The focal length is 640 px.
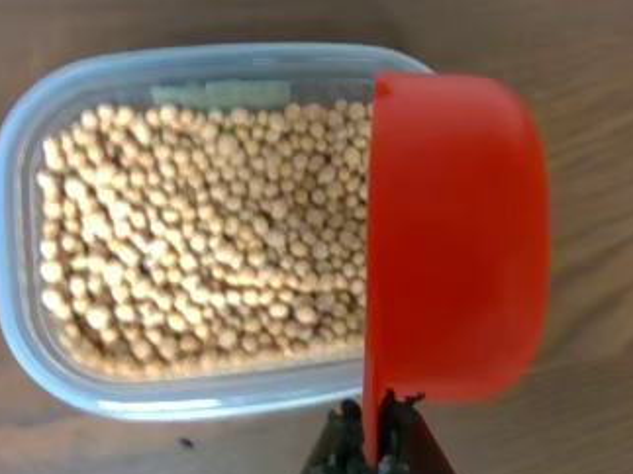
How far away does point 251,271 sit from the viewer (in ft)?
0.751

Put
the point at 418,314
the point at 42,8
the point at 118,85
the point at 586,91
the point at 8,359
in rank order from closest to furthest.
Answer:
1. the point at 418,314
2. the point at 118,85
3. the point at 8,359
4. the point at 42,8
5. the point at 586,91

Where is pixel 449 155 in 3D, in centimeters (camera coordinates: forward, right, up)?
(9.6, 2.0, 1.2)

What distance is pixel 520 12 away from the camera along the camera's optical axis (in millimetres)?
317

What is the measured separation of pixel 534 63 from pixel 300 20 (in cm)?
11.8

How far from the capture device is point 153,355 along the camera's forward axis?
21.3 cm

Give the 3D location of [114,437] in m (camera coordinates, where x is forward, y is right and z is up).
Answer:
(0.258, -0.080, -0.080)

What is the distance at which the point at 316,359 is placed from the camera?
0.743 ft

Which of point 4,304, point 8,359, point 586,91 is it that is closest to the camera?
point 4,304

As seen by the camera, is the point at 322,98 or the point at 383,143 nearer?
the point at 383,143

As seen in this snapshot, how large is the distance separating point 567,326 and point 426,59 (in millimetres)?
144

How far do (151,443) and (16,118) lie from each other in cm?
13.5

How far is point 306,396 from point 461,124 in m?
0.128

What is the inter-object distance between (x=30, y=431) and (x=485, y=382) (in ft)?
0.704

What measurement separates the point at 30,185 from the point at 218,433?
123 mm

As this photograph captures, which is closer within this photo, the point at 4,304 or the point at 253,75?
the point at 4,304

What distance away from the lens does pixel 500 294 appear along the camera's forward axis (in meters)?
0.093

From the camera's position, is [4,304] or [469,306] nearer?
[469,306]

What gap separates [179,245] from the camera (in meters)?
0.224

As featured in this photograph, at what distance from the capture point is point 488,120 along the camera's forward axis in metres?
0.099

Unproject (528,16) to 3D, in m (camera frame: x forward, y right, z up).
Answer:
(0.317, 0.108, 0.112)

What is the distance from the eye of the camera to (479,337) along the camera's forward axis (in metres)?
0.094

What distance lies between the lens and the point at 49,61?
0.920 ft
